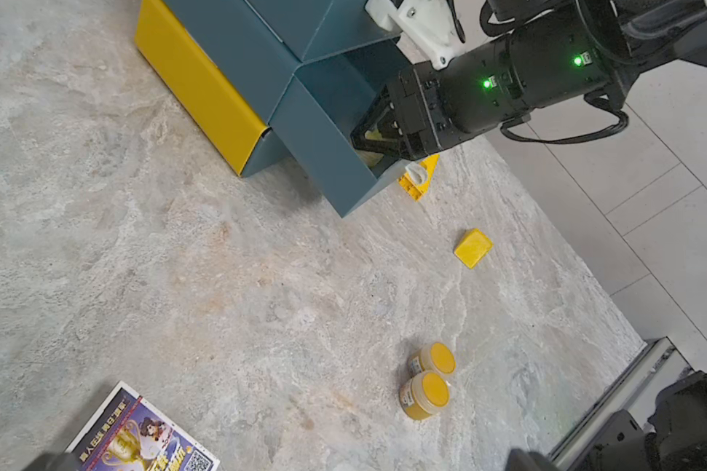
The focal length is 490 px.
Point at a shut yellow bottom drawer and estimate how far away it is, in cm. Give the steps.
Location: (197, 81)
Edges: (140, 9), (252, 152)
Span in pixels = sqrt((252 - 140)^2 + (152 - 9)^2) = 182 px
Actual span: about 18.4 cm
Depth = focal length * actual span / span in pixels = 490 * 18.4 / 182 = 49.5 cm
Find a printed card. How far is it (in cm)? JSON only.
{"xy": [144, 466], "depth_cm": 31.6}
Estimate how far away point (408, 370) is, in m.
0.457
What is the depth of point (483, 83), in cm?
36.3
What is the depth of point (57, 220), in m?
0.385
